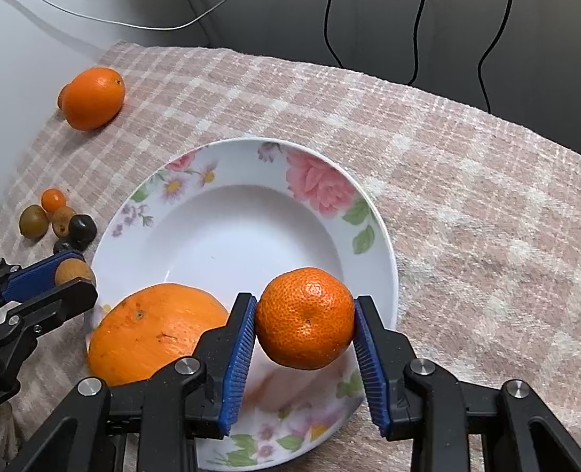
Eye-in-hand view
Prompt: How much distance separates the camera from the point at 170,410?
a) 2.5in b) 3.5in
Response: a) 2.5in

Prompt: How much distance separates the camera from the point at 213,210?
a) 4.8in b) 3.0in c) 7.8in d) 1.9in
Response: c) 7.8in

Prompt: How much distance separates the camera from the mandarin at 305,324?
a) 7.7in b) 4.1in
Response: b) 4.1in

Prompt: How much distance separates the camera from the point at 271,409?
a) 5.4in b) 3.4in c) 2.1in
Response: a) 5.4in

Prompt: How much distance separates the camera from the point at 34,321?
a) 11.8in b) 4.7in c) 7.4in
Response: b) 4.7in

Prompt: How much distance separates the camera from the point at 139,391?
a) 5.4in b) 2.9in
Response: b) 2.9in

